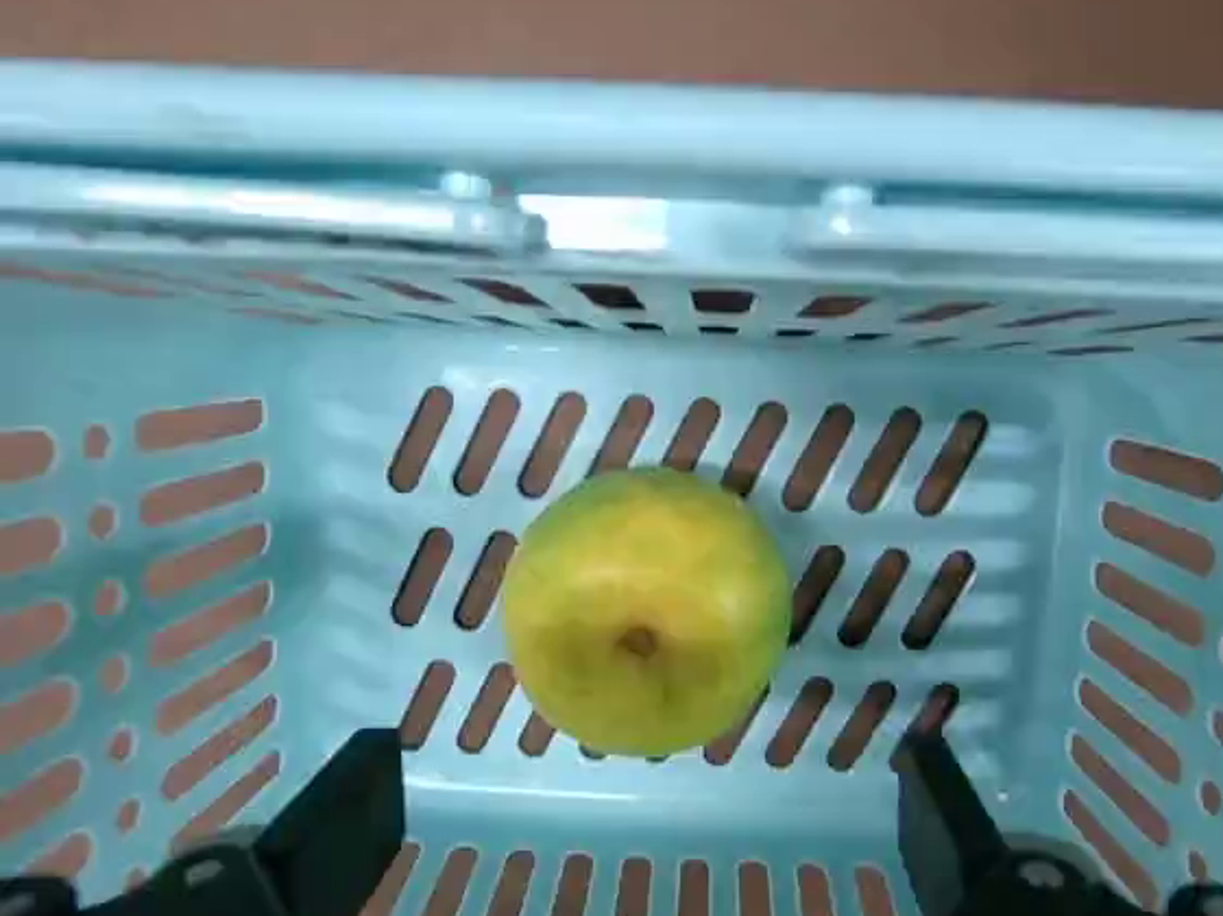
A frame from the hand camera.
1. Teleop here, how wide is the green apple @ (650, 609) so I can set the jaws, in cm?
Best guess: 7.9 centimeters.
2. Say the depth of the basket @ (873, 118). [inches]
It's about 3.6 inches away.
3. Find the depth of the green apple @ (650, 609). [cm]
Depth: 21.8 centimeters.
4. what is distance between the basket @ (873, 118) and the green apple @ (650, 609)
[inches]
5.9 inches
